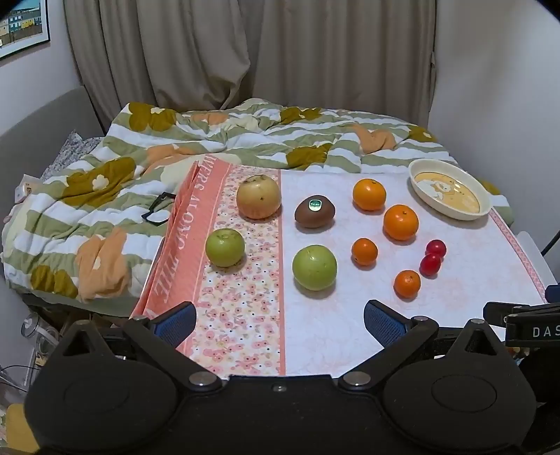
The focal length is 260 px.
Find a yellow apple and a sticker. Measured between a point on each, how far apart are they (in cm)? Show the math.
Yellow apple: pixel (258, 196), depth ≈ 39.5 cm
Sticker: pixel (315, 204), depth ≈ 38.9 cm
Offset in the image plane ≈ 8.7 cm
Depth offset = 39.5 - 38.9 = 0.6 cm
Total distance = √(offset in the image plane² + depth offset²) = √(8.7² + 0.6²) = 8.7 cm
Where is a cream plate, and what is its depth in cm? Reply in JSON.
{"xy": [484, 196], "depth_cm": 44.0}
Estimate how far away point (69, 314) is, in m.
0.804
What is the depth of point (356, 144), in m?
0.943
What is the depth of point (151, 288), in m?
0.287
